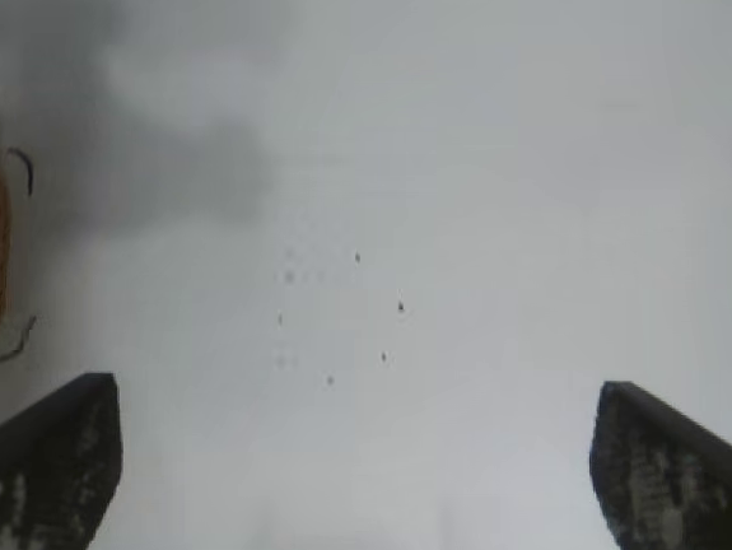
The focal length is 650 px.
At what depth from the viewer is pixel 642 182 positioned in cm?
42.1

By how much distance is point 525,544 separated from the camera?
40.6 centimetres

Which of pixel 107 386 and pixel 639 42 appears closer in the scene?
pixel 107 386

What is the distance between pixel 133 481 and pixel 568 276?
30.1 centimetres

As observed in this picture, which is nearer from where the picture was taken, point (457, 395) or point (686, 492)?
point (686, 492)

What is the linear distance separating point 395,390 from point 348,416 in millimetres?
34

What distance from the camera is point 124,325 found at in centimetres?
41.7

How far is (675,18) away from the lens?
1.412 ft

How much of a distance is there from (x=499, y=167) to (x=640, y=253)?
0.342 feet

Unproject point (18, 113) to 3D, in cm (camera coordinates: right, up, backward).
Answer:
(-22.8, 10.6, -42.8)

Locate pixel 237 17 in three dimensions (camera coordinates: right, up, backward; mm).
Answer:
(-86, 172, -433)

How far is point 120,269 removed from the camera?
0.420 meters

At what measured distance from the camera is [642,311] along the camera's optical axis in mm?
415

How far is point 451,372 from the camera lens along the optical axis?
41.3 centimetres

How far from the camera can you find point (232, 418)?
16.25 inches

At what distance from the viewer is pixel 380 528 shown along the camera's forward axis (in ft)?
1.336

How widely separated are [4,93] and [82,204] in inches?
3.62

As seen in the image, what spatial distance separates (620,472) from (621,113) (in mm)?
363

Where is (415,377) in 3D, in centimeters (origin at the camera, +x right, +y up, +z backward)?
(3.1, -6.4, -41.3)

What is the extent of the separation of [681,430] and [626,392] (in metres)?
0.014
